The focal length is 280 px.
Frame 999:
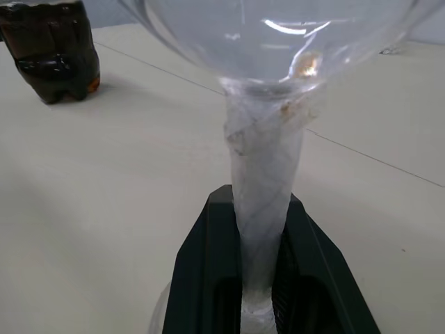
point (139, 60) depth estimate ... 16.5 inches
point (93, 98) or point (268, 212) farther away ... Point (93, 98)
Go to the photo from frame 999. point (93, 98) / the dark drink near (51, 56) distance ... 2.2 inches
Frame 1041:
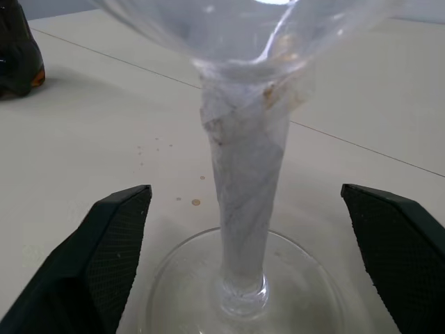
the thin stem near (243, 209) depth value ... 2.6 inches
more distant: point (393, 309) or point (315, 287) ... Point (315, 287)
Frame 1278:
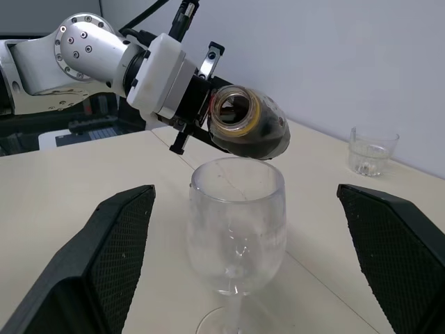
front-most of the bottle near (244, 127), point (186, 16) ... The bottle near (244, 127)
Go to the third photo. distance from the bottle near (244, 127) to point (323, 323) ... 8.8 inches
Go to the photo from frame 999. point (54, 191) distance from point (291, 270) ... 7.2 inches
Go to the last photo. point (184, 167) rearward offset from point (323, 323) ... 11.8 inches
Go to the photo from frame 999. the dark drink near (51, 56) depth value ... 11.1 inches
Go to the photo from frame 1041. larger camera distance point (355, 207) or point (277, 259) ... Point (277, 259)
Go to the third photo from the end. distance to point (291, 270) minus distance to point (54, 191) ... -5.1 inches
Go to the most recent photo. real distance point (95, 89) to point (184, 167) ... 12.4 inches
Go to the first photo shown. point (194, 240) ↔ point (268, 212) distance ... 0.7 inches
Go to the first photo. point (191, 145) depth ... 9.4 inches
